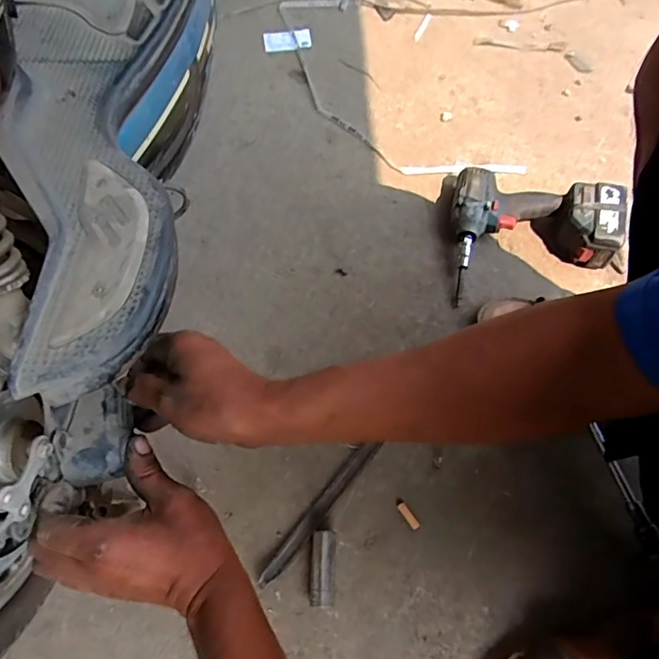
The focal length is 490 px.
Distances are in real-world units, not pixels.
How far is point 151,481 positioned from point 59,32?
41.7 centimetres

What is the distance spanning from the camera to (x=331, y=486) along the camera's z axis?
23.43 inches

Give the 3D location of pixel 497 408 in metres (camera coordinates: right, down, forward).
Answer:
(0.122, 0.058, 0.352)

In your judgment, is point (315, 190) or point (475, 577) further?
point (315, 190)

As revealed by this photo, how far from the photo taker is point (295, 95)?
0.896m

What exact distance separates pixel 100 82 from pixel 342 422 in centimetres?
35.7

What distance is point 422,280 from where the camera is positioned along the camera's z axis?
736 mm

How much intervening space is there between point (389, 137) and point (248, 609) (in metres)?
0.761

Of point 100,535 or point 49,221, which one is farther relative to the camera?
point 49,221

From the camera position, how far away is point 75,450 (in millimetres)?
364

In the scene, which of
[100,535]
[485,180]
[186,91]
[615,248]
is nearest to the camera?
[100,535]

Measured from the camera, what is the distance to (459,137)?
2.797 ft

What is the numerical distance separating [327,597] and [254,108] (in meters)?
0.765

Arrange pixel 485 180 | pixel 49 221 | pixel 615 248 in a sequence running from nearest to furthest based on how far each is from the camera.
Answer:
pixel 49 221
pixel 615 248
pixel 485 180

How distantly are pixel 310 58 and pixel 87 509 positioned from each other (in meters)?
0.839

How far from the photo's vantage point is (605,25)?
90.3 cm

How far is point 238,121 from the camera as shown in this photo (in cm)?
86.7

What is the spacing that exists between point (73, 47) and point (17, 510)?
0.399 m

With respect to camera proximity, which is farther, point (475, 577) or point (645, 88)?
point (475, 577)

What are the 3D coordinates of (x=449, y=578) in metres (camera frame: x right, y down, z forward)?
(0.140, 0.288, 0.556)

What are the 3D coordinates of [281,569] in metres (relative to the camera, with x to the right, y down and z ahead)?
(-0.054, 0.272, 0.548)

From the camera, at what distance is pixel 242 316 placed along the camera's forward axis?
718mm

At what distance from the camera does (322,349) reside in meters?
0.688
